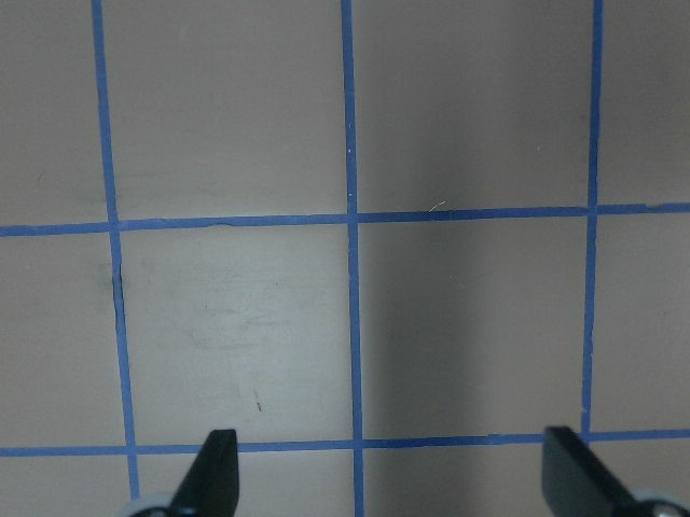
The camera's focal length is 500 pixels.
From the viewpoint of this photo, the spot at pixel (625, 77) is 49 centimeters away.
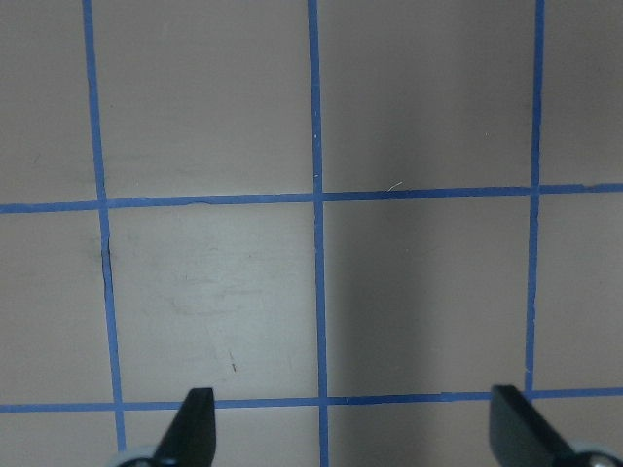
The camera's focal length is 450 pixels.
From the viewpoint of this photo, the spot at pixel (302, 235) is 51 centimeters away.
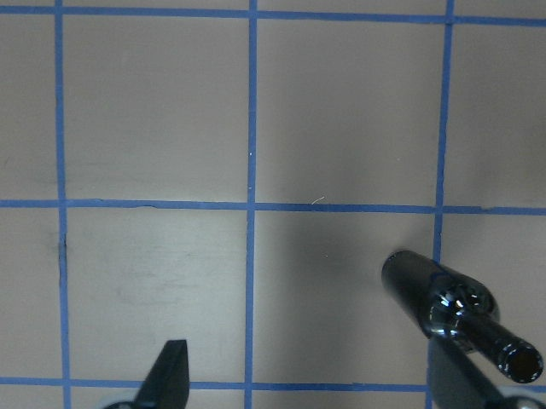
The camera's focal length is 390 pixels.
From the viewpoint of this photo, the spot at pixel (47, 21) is 49 centimeters away.
